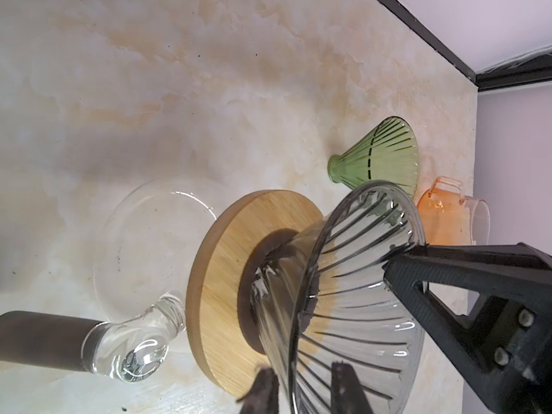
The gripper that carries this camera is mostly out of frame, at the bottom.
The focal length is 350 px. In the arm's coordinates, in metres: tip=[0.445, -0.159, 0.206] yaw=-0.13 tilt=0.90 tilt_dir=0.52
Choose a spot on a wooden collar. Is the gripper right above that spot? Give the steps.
Wooden collar: at (229, 292)
Where the gripper would land: (154, 314)
Offset right in the picture ≈ 0.025 m
Offset up in the picture ≈ 0.008 m
Picture right, in the arm's axes = (cos(yaw), sin(yaw)) = (cos(-0.13), sin(-0.13)) = (0.992, -0.130)
Picture up, in the arm's axes = (-sin(yaw), cos(yaw)) = (0.130, 0.992)
Move = offset right × picture right + offset up × picture up = 0.025 × (0.992, -0.130) + 0.008 × (0.130, 0.992) = (0.026, 0.005) m
Goal = tip + move = (0.445, -0.159) + (0.026, 0.005) = (0.471, -0.154) m
Distance to move = √(0.026² + 0.005²) = 0.026 m
Lined up (within 0.02 m)? 0.026 ≥ 0.02, so no
